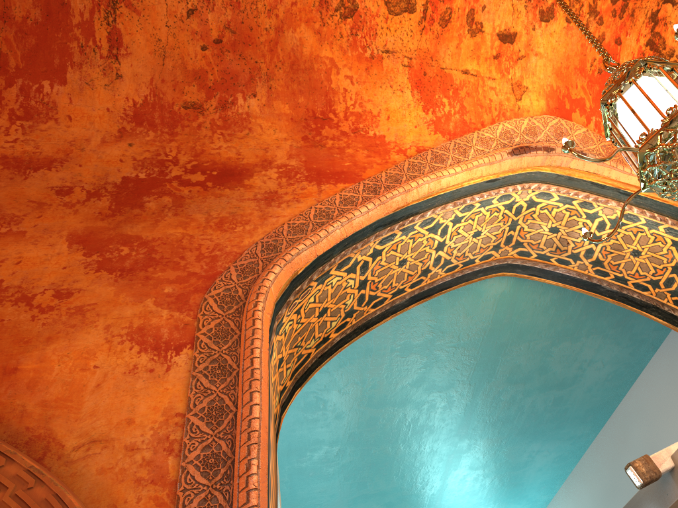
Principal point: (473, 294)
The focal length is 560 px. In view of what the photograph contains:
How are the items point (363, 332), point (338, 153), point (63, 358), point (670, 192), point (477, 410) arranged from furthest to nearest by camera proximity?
point (477, 410), point (363, 332), point (338, 153), point (670, 192), point (63, 358)

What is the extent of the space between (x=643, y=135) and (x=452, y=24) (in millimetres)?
2007

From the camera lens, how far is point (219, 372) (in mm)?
2369

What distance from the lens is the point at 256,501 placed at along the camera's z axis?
1.98 metres

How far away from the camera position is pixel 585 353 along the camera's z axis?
6.28 m

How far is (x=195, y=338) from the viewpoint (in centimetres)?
248

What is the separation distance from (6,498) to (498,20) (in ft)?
12.4

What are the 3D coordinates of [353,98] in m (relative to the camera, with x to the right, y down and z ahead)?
(-0.83, -1.31, 3.75)

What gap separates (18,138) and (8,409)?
1.79m

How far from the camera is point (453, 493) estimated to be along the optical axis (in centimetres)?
827

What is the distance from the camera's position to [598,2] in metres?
4.17

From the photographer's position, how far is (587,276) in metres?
4.79

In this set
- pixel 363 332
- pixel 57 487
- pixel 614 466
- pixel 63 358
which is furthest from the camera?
pixel 614 466

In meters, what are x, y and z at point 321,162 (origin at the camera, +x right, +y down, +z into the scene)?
(-0.98, -0.83, 3.54)

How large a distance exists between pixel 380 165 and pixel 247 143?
0.82 meters

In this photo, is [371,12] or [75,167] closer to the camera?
[75,167]

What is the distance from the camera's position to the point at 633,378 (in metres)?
6.98

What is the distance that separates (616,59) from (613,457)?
5.22 meters

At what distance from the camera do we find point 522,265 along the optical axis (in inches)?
189

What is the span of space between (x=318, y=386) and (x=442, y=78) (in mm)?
3144

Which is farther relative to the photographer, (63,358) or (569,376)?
(569,376)

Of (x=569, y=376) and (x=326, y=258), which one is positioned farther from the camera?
(x=569, y=376)

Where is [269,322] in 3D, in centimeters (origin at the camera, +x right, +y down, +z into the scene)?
(-95, 13, 262)
